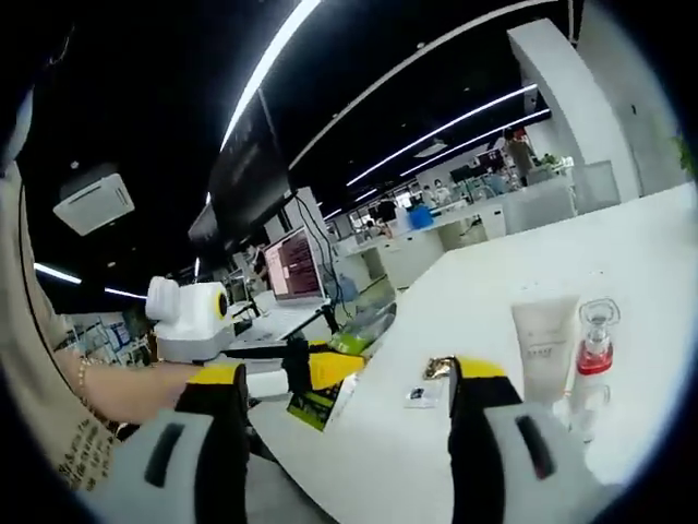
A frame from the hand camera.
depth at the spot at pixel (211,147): 2.16 m
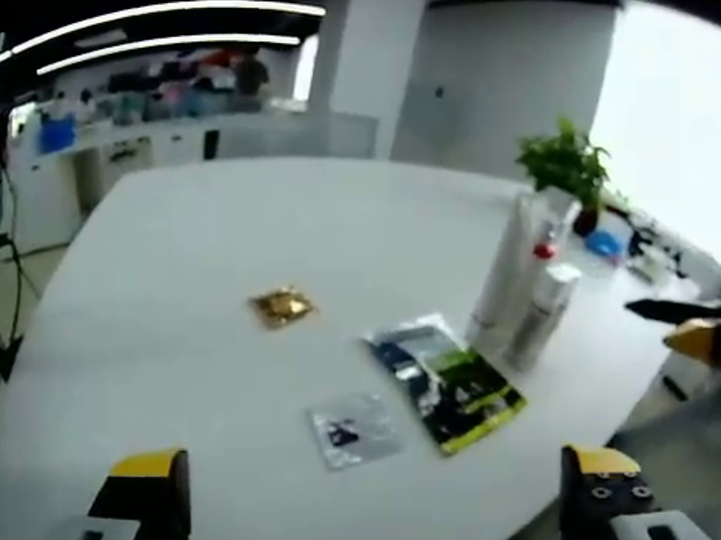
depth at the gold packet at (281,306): 0.37 m
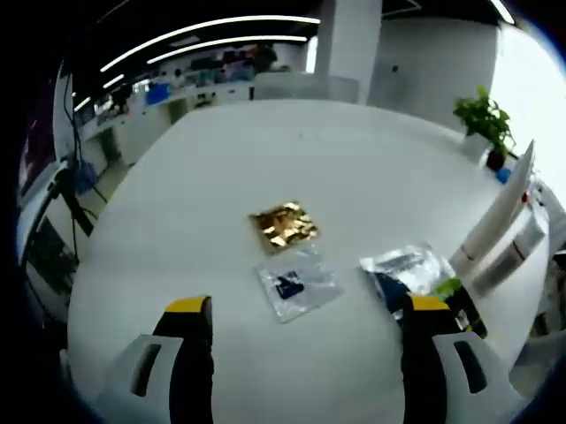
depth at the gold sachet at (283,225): 0.21 m
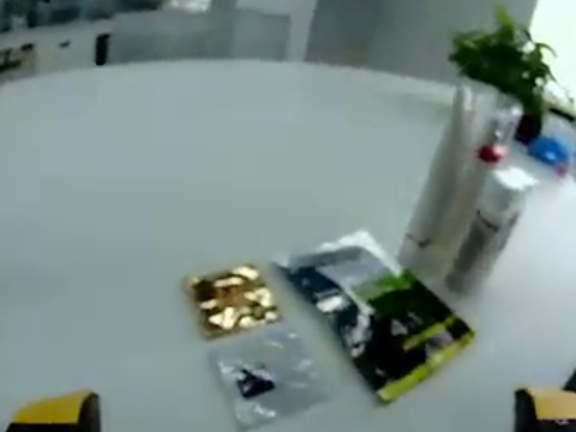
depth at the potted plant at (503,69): 0.82 m
